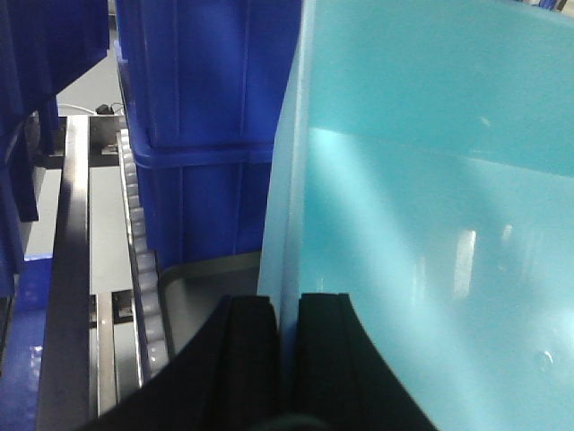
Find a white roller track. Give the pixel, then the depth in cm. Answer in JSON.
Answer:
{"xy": [139, 233], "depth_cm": 62.4}

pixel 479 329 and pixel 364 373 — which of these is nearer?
pixel 364 373

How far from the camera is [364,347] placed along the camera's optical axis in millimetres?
92

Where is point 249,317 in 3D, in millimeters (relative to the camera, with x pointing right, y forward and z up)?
(-7, 104, -29)

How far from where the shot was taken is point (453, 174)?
10.14 inches

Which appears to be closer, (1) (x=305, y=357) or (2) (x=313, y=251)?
(1) (x=305, y=357)

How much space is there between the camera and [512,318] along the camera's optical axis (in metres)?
0.233

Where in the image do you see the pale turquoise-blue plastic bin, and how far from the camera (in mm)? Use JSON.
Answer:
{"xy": [430, 224], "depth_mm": 239}

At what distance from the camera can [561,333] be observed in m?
0.229

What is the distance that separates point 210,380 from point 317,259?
0.162 metres

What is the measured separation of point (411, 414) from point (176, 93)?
0.400m

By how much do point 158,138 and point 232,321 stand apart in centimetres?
37.9

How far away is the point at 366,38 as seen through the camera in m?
0.242

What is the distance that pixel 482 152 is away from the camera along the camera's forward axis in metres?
0.254

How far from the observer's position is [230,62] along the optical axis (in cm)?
41.3

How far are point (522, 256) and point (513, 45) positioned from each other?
0.115 meters

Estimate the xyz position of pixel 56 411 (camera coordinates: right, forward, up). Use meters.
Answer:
(-0.177, 0.353, -0.173)

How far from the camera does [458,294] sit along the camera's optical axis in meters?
0.233
